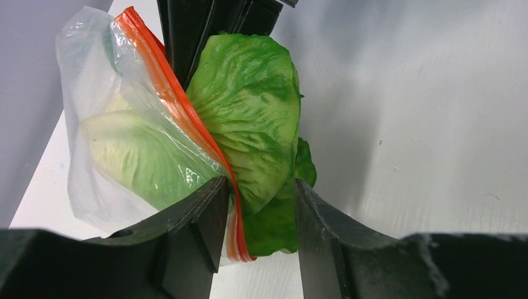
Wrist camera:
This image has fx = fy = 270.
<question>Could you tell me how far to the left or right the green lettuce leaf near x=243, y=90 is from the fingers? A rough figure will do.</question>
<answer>1 cm left.</answer>
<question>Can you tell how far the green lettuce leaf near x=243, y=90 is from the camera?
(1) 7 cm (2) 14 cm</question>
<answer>(2) 14 cm</answer>
